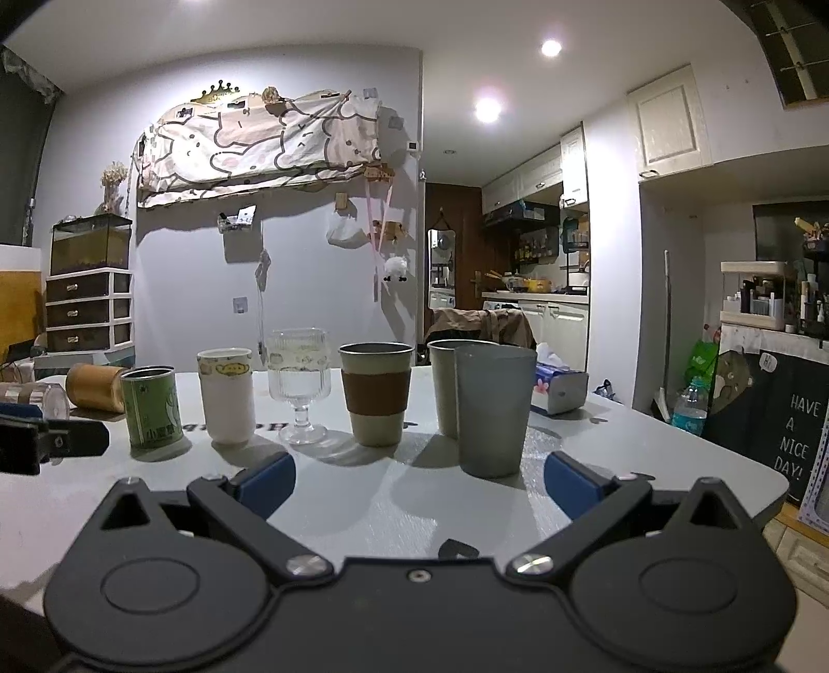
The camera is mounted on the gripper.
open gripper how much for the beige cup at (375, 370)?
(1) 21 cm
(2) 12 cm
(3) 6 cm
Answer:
(3)
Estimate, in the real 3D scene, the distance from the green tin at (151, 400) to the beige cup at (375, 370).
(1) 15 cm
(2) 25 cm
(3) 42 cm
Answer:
(2)
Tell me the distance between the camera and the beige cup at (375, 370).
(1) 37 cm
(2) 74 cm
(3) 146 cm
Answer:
(1)
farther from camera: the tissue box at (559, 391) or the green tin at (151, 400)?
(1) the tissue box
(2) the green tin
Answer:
(1)
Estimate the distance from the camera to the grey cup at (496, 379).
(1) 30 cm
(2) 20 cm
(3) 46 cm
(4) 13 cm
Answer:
(1)
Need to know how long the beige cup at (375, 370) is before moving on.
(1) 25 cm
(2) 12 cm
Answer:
(2)
